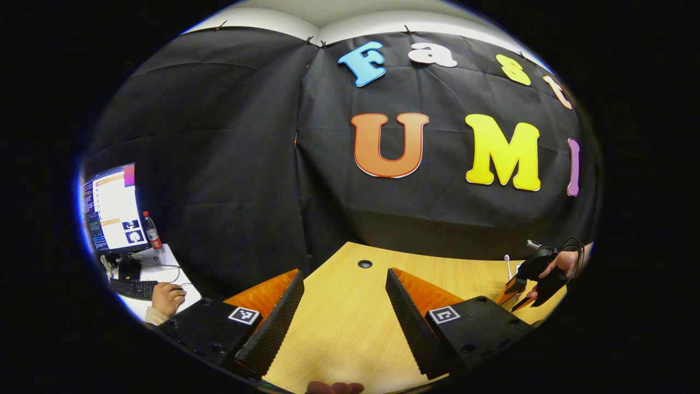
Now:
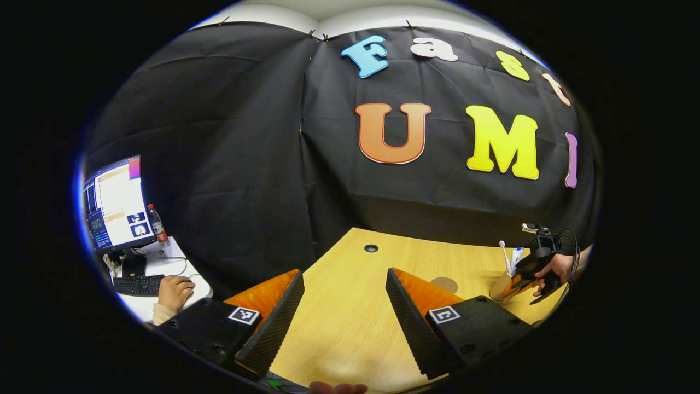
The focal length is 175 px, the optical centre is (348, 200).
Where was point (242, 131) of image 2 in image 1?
[236, 141]
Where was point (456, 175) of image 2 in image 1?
[454, 189]
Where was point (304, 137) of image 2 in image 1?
[299, 148]
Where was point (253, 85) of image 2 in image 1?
[249, 94]
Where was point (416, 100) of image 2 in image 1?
[414, 110]
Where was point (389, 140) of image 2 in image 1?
[385, 153]
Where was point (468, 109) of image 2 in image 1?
[467, 118]
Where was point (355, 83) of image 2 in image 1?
[352, 93]
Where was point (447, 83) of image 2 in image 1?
[445, 91]
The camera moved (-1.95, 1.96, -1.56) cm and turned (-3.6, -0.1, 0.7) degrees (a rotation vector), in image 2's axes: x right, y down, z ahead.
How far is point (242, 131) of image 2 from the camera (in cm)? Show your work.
Match in image 1: (236, 141)
Lens distortion: too large to triangulate
Depth ≈ 51.8 cm
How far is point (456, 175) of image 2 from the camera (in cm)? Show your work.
Match in image 1: (454, 189)
Lens distortion: too large to triangulate
Depth ≈ 54.9 cm
